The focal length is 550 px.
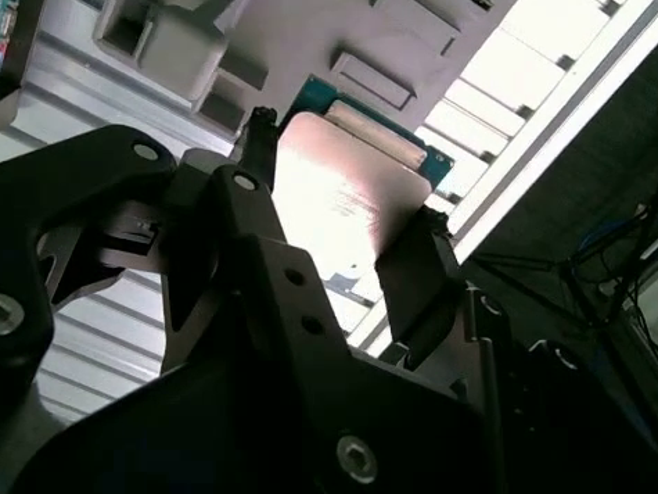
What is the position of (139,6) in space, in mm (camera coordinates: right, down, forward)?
(-117, -148, 326)

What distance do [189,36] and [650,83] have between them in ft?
4.125

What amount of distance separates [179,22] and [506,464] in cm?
19.8

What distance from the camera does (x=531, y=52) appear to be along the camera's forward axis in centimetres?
35.8

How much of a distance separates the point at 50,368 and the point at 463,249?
408mm

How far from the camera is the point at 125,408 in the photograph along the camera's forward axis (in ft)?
0.207

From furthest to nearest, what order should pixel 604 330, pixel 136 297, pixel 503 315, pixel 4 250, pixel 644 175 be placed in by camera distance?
1. pixel 644 175
2. pixel 604 330
3. pixel 136 297
4. pixel 503 315
5. pixel 4 250

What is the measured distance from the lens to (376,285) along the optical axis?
1.533 ft

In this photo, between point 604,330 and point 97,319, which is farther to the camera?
point 604,330

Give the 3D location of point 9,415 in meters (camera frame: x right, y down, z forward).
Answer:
(-0.036, 0.019, 0.061)

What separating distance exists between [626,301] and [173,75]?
3.824 ft

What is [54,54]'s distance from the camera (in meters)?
0.359

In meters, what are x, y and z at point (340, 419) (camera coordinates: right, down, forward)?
(0.001, 0.020, 0.066)

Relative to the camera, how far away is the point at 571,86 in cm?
37.0

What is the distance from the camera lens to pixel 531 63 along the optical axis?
1.188 feet

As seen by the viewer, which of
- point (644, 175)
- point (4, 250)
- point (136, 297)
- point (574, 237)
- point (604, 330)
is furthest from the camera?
point (574, 237)

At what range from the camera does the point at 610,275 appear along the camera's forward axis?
1358mm

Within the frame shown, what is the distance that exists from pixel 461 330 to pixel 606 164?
135.4cm

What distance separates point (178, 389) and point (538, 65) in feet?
1.181

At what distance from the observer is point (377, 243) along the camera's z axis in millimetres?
155

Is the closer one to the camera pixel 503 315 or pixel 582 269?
pixel 503 315

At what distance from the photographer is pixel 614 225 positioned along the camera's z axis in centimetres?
138.6
